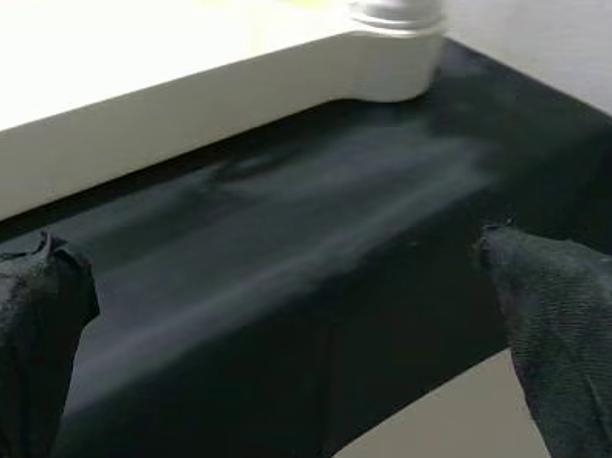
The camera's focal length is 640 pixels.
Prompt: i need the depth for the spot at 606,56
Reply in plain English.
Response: The camera is separated from the spot at 606,56 by 36.8cm.

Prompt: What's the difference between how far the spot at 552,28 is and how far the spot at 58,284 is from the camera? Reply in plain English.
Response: Taking the spot at 58,284 as the reference, the spot at 552,28 is farther away by 29.9cm.

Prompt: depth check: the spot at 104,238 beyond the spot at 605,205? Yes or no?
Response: No.

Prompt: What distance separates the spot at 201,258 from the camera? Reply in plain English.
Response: Looking through the camera, the spot at 201,258 is about 21.6cm away.

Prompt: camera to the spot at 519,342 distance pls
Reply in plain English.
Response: From the lens, the spot at 519,342 is about 9.6cm away.

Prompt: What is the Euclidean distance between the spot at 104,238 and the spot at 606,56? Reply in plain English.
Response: The spot at 606,56 lies at a distance from the spot at 104,238 of about 30.2cm.

